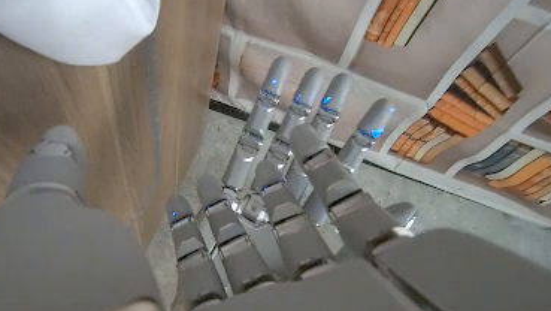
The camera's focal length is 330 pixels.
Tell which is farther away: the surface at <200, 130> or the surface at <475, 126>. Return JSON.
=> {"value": "surface at <200, 130>"}
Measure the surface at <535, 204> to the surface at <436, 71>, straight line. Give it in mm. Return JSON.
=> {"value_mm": 378}
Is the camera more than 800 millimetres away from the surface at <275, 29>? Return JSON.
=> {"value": false}
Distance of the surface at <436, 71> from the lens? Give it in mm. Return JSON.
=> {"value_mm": 625}
